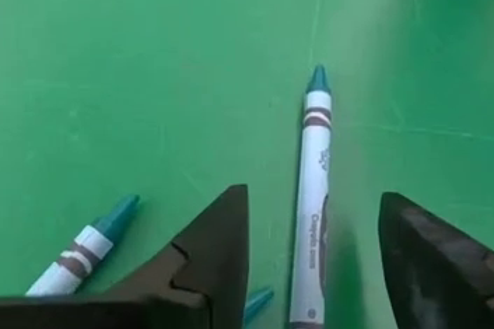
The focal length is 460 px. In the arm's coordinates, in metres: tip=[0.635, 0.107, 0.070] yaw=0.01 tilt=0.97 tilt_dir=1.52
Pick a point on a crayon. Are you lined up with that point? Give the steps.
Crayon: pixel (311, 242)
Where the gripper would land, going straight down: (305, 235)
Gap right in the image ≈ 0.001 m
Gap up in the image ≈ -0.002 m
Image right, in the arm's axes = (cos(yaw), sin(yaw)) = (cos(0.01), sin(0.01)) = (1.000, 0.010)
Image up, in the arm's axes = (-sin(yaw), cos(yaw)) = (-0.010, 1.000)
Move = gap right × image right + gap up × image up = 0.001 × (1.000, 0.010) + (-0.002) × (-0.010, 1.000) = (0.001, -0.002) m
Goal = tip + move = (0.635, 0.107) + (0.001, -0.002) = (0.636, 0.105) m
Distance to move = √(0.001² + (-0.002)²) = 0.002 m
Lined up (within 0.02 m)? 0.002 < 0.02, so yes
